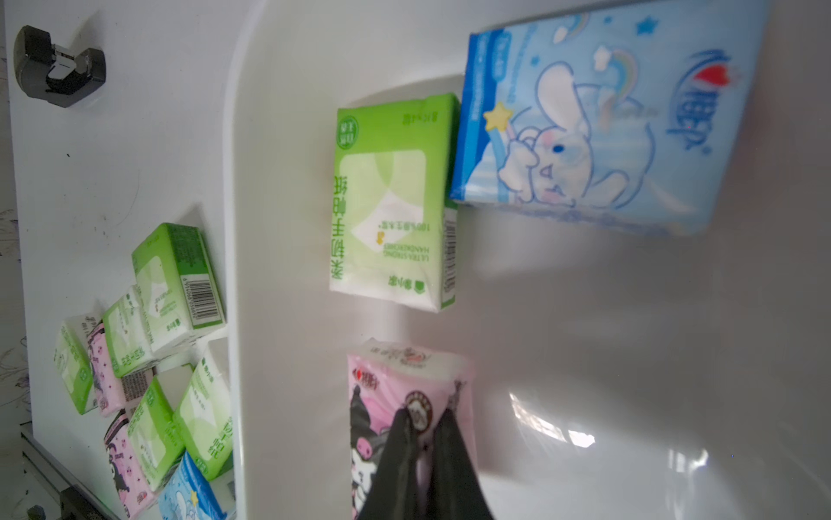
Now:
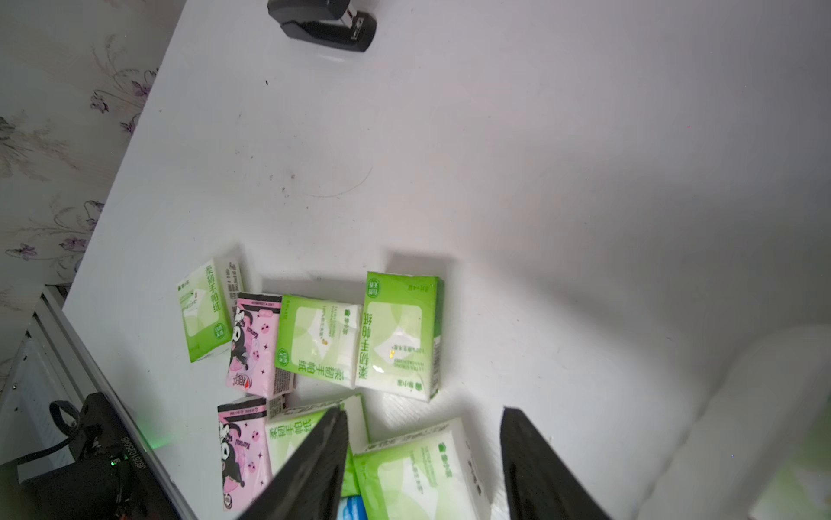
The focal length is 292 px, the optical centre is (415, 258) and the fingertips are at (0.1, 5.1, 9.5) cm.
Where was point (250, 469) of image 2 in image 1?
[129, 473]
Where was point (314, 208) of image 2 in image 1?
[122, 232]
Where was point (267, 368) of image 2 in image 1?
[112, 382]
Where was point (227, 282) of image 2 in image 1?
[85, 333]
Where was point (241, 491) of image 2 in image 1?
[129, 496]
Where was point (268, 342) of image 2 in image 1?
[105, 360]
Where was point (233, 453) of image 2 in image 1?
[116, 468]
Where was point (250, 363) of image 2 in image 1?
[102, 386]
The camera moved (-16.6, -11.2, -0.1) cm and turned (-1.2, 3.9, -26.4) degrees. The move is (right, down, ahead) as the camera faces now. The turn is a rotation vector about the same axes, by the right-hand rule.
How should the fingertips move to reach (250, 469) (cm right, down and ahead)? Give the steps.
Match in image 1: (129, 473)
Lens distortion: small
With the camera's turn undone = (129, 473) rotated by (1.2, -3.9, 26.4) degrees = (19, 317)
Parallax in x = 19 − 250 = -231 px
Pixels from centre = 19 − 415 = -396 px
Depth = (focal length × move right − pixels from centre × move ahead) / parallax = (292 × (-16.6) − (-396) × (-0.1)) / (-231) = (-4847.2 − 39.6) / (-231) = -4886.8 / (-231) = 21.2 cm
Right of the camera ≈ -12.0 cm
Down from the camera ≈ 14.3 cm
Offset = (right, down, depth) − fingertips = (-12.0, 14.3, 21.2) − (0.1, 5.1, 9.5) = (-12.1, 9.2, 11.7) cm
Is that point where the fingertips would close? no
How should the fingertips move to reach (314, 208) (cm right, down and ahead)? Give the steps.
Match in image 1: (122, 232)
Lens distortion: small
With the camera's turn undone = (122, 232) rotated by (1.2, -3.9, 26.4) degrees = (126, 81)
Parallax in x = 126 − 314 = -188 px
Pixels from centre = 126 − 415 = -289 px
Depth = (focal length × move right − pixels from centre × move ahead) / parallax = (292 × (-16.6) − (-289) × (-0.1)) / (-188) = (-4847.2 − 28.9) / (-188) = -4876.1 / (-188) = 25.9 cm
Right of the camera ≈ -9.0 cm
Down from the camera ≈ -4.2 cm
Offset = (right, down, depth) − fingertips = (-9.0, -4.2, 25.9) − (0.1, 5.1, 9.5) = (-9.1, -9.3, 16.4) cm
Is that point where the fingertips would close? no
